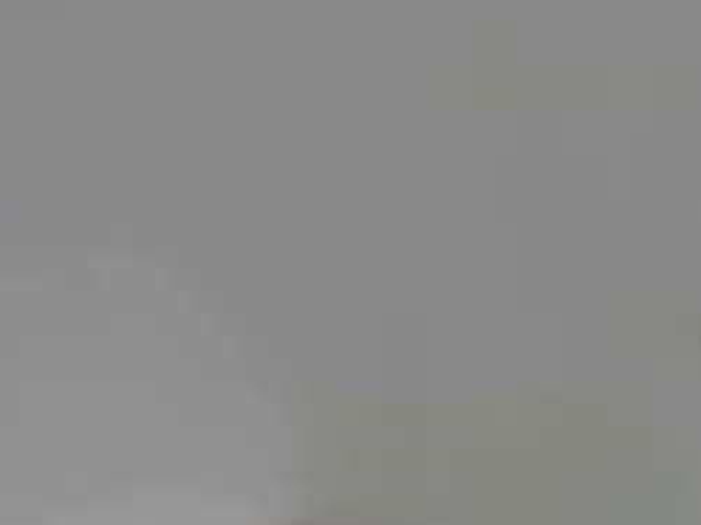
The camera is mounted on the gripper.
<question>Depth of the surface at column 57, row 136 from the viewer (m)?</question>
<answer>About 0.764 m</answer>
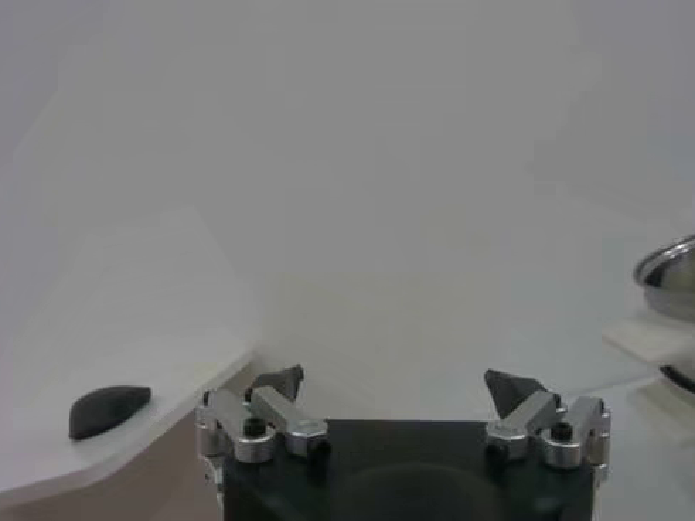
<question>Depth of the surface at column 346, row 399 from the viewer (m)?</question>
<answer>About 0.725 m</answer>
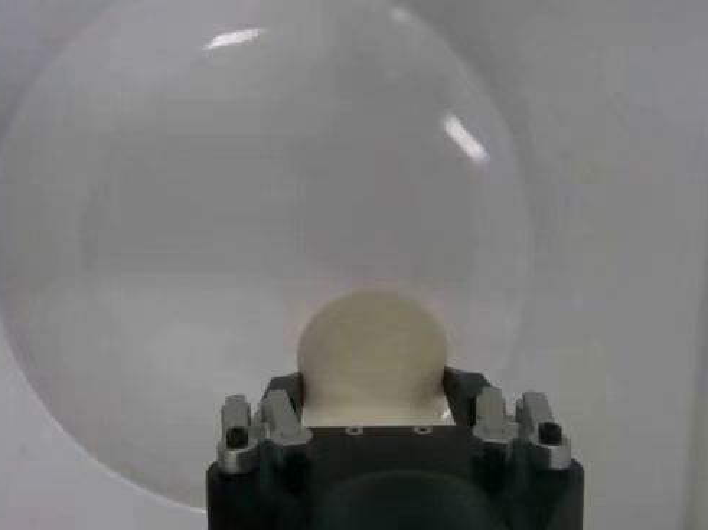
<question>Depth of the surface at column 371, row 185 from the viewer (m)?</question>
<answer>About 0.294 m</answer>
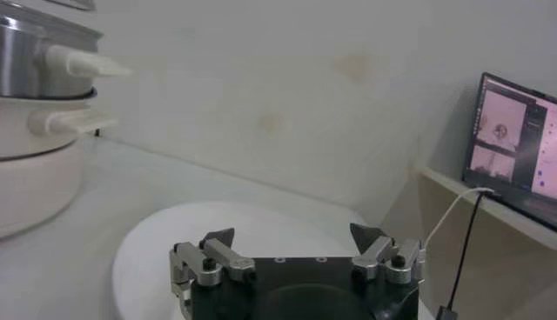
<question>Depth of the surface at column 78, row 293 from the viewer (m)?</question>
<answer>About 0.257 m</answer>
